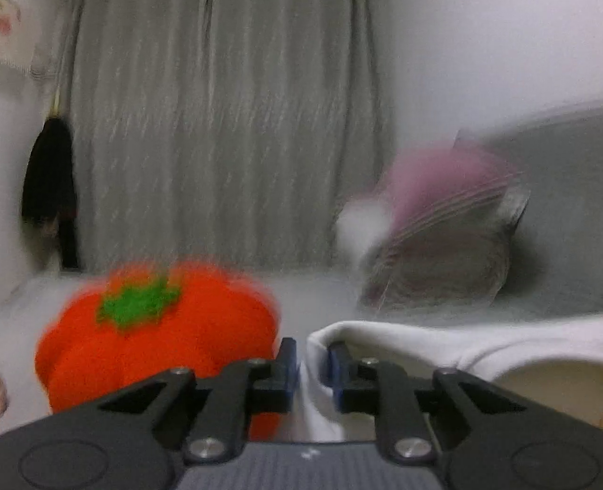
Which has the lower depth value, the point at (449, 129) or the point at (332, 61)? Answer: the point at (449, 129)
Which has the lower depth value, the point at (95, 166) or the point at (433, 219)? Answer: the point at (433, 219)
Which has the lower depth value, the point at (69, 236) or the point at (526, 427)? Answer: the point at (526, 427)
Tell me how far it is between the point at (449, 129) and the point at (433, 219). Give it in meters. Answer: 1.04 m
